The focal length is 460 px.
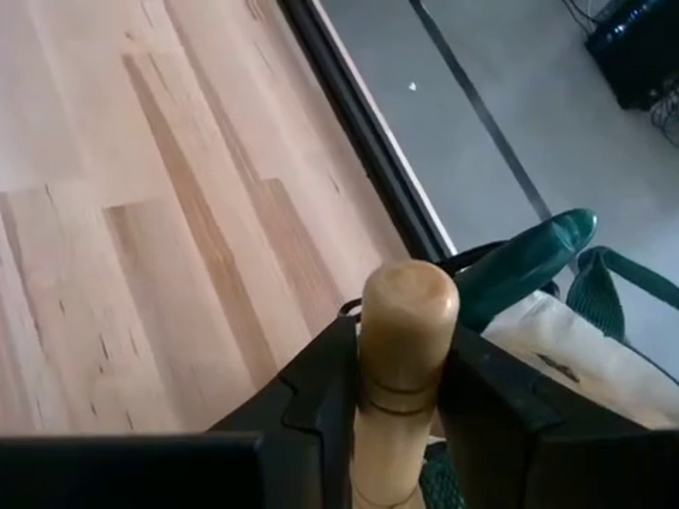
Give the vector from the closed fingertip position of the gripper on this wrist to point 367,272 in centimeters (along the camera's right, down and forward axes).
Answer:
(0.5, -0.6, 21.1)

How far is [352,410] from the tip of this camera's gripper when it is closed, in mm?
25

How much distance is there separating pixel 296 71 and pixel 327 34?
4.3 cm

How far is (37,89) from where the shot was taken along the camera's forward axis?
11.21 inches

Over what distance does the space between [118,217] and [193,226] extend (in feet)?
0.138

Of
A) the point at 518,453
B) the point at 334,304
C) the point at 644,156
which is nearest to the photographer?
the point at 518,453

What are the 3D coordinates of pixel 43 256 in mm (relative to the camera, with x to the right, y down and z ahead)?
(-159, 1, 249)

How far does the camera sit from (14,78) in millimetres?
282

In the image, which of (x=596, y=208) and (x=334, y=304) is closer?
(x=334, y=304)

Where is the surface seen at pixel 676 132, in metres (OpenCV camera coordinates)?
(1.837, -0.666, 2.394)

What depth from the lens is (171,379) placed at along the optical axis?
24.7 cm

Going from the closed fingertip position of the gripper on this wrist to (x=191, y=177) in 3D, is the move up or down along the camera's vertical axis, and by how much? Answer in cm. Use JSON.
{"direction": "up", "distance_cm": 6.8}

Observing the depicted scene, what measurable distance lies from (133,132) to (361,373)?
0.875 ft

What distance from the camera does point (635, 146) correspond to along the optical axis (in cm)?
221.5

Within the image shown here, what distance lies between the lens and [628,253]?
1863mm

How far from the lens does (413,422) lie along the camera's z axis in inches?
3.68

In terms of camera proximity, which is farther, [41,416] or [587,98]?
[587,98]

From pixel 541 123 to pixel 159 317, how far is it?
2.083 metres

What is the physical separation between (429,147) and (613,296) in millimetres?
1536

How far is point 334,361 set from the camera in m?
0.080

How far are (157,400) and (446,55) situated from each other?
1989mm

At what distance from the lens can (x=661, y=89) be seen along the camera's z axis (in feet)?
7.297

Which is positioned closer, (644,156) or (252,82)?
(252,82)

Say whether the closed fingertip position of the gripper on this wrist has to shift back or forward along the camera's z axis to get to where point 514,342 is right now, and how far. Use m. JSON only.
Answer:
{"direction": "forward", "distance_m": 0.078}

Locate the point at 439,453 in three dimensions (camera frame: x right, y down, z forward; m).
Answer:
(0.037, 0.073, 0.166)

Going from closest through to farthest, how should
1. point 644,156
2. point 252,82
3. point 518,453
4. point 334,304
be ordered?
point 518,453 < point 334,304 < point 252,82 < point 644,156

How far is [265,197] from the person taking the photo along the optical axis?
314 mm
